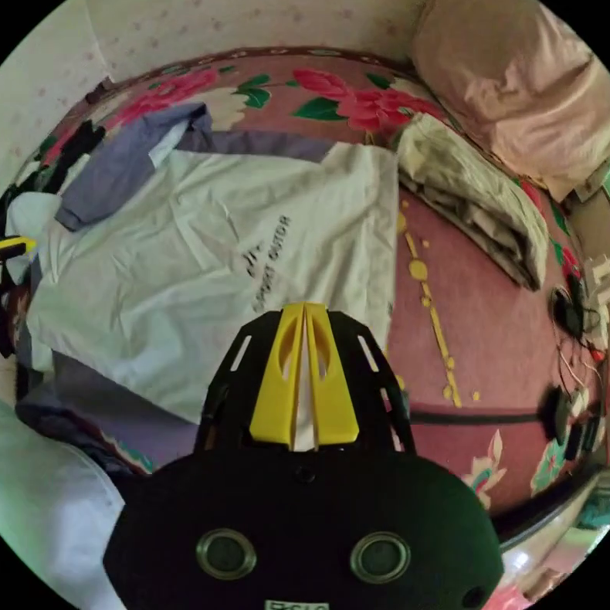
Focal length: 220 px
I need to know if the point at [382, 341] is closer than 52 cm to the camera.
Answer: Yes
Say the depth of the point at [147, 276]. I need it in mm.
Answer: 270 mm from the camera.
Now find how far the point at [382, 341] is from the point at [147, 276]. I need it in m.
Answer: It's about 0.340 m.
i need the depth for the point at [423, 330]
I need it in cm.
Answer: Close to 27.2 cm.
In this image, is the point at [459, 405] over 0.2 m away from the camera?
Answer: Yes
